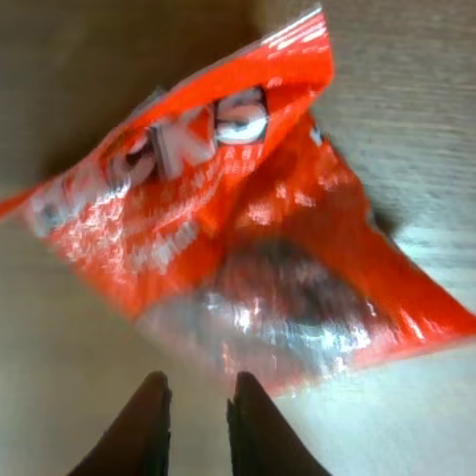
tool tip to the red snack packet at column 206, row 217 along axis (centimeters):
5.7
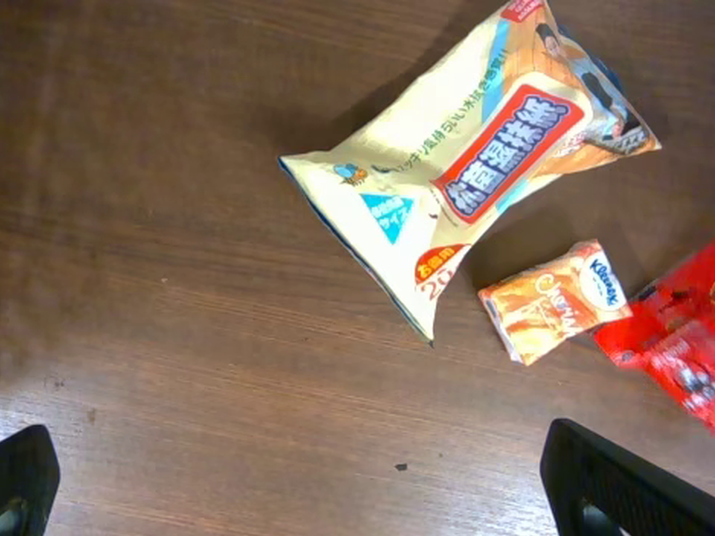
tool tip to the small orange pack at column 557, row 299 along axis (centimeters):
19.1
